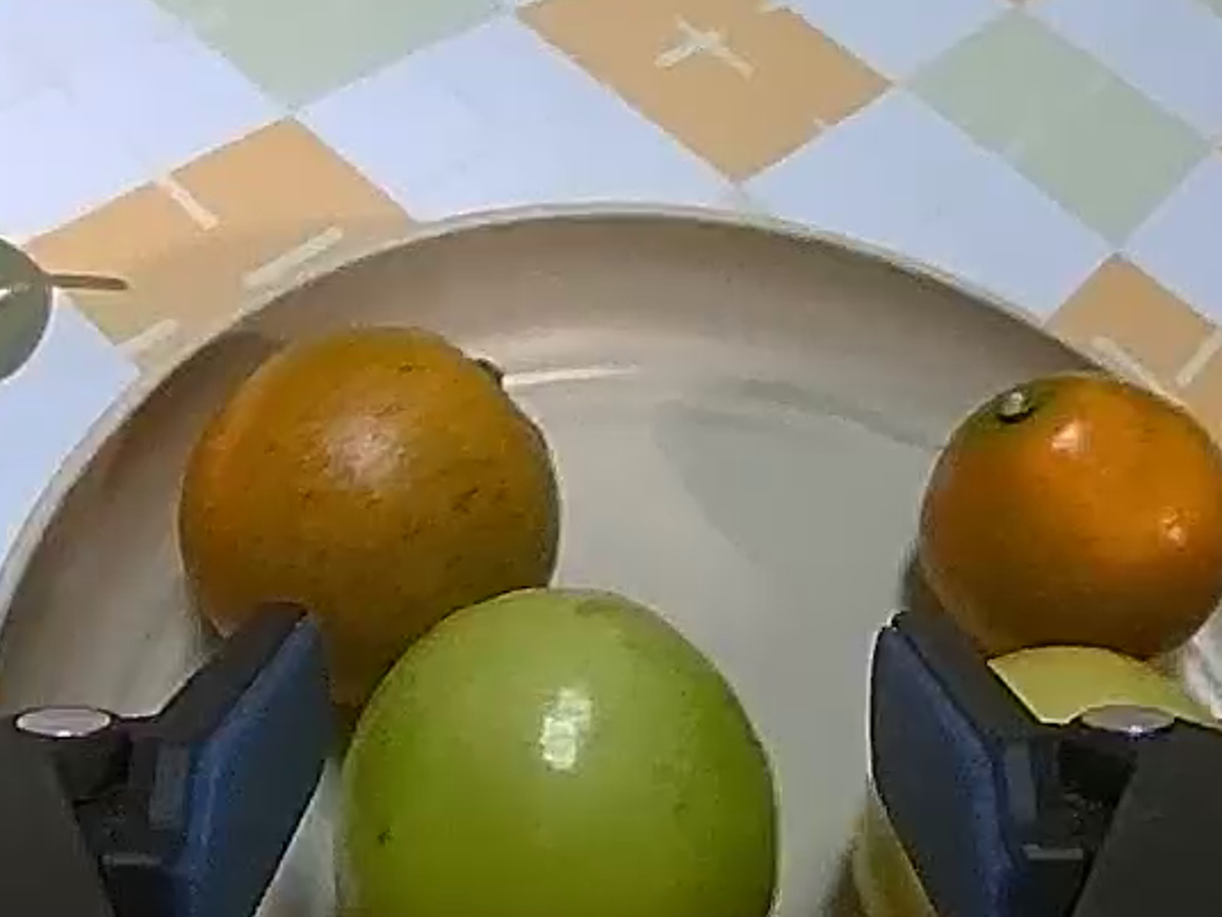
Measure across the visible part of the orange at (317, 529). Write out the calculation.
True size ≈ 4.2 cm
Edge pixels: (196, 611), (512, 399)
Apparent size = √((512 - 196)² + (611 - 399)²) = 381 px
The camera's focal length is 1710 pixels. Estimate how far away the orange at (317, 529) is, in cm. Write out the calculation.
Depth = focal length × true size / apparent size = 1710 × 4.2 / 381 = 18.9 cm
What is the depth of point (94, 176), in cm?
25.9
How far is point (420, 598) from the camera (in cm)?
17.7
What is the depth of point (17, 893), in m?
0.083
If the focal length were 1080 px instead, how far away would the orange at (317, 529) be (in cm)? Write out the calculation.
Depth = focal length × true size / apparent size = 1080 × 4.2 / 381 = 11.9 cm
